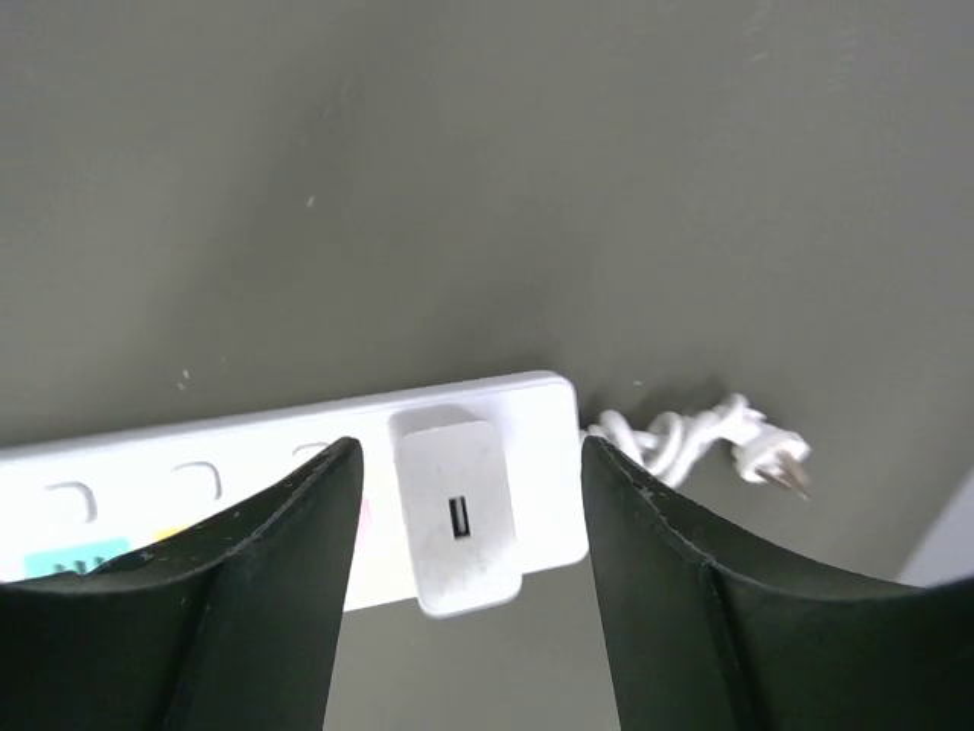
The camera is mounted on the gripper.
From the camera, how far is the white plug block near [451, 465]? Use cm. Answer in JSON.
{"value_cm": 16.8}
From the camera, how far is the power strip near [82, 501]? Use cm. Answer in JSON.
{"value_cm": 20.2}
Width across the white plug block near [451, 465], please. Use cm. Answer in JSON.
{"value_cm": 3.0}
